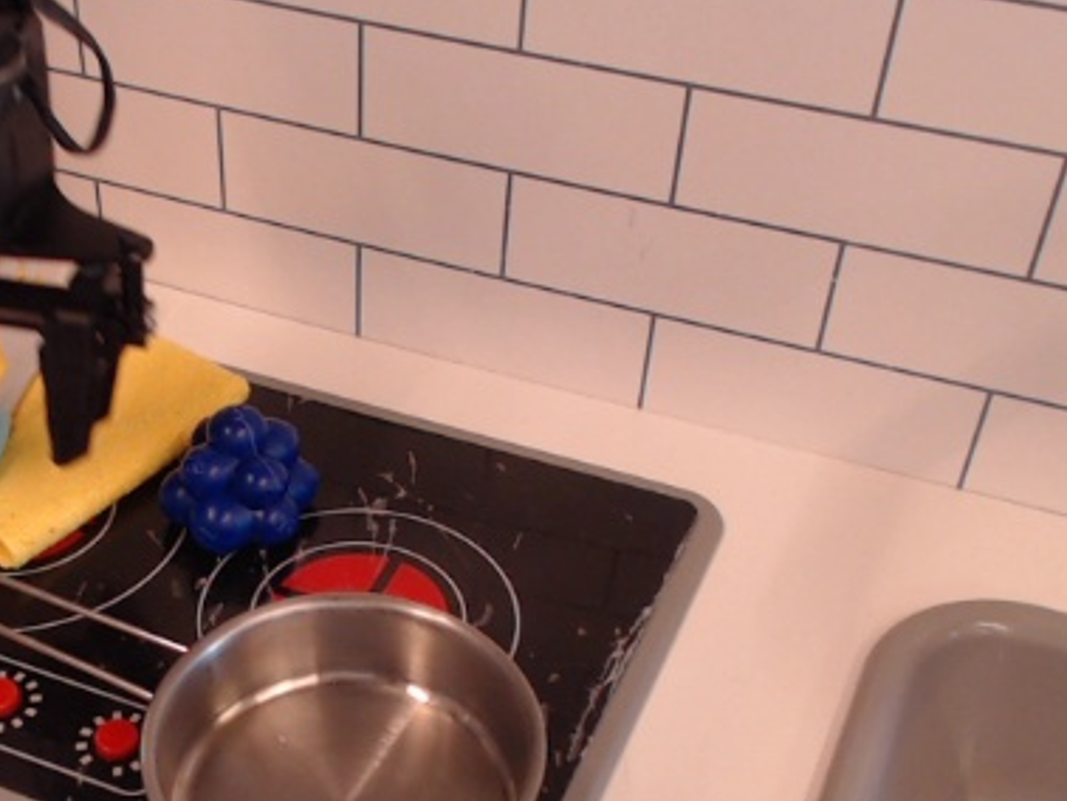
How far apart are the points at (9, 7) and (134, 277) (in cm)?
7.3
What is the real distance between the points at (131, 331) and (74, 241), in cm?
2.8
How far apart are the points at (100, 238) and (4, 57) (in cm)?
5.0
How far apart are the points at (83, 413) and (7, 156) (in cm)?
7.0
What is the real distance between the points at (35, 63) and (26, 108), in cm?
1.2
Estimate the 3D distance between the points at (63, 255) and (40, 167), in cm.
3.6
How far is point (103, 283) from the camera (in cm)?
44.9
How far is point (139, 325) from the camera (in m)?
0.454
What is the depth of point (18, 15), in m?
0.411
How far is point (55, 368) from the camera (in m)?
0.457
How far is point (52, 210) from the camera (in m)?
0.455
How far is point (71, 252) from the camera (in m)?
0.440
